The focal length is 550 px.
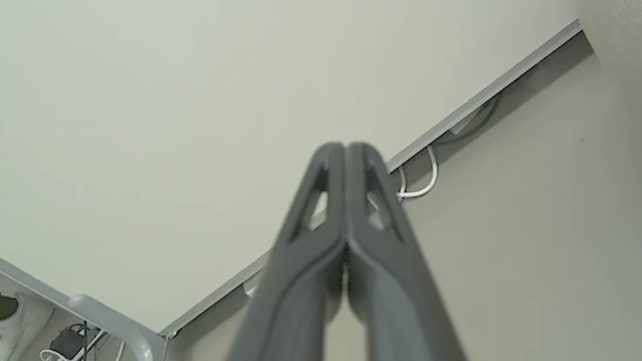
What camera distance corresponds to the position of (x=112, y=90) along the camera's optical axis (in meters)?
0.76

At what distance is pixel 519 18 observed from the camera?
0.73 meters

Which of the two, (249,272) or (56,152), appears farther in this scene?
(249,272)

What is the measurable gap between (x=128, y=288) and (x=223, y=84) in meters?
0.44

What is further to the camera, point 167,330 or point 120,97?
point 167,330

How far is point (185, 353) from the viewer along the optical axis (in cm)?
111.1

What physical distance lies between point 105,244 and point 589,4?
31.47 inches

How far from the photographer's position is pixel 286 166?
849mm

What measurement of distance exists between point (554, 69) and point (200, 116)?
0.55 metres

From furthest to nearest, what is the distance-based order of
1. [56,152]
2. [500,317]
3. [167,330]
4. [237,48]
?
[167,330] → [56,152] → [237,48] → [500,317]

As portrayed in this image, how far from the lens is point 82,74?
73.8cm

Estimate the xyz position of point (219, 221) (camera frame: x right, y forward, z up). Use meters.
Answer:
(-0.165, 0.906, -0.065)

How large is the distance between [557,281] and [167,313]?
0.69 m

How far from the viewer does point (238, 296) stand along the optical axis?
110.7 centimetres

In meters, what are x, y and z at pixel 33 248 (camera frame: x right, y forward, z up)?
(-0.465, 0.914, -0.108)

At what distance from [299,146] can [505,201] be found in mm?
310

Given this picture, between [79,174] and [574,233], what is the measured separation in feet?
2.28

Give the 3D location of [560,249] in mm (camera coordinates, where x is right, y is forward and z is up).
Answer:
(286, 647, -83)

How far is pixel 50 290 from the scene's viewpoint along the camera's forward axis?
974 millimetres

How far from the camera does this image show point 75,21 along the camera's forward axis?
0.69 meters

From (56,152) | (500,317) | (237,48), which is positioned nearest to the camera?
(500,317)

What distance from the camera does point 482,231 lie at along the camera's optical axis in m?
0.75

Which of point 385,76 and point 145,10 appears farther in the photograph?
point 385,76
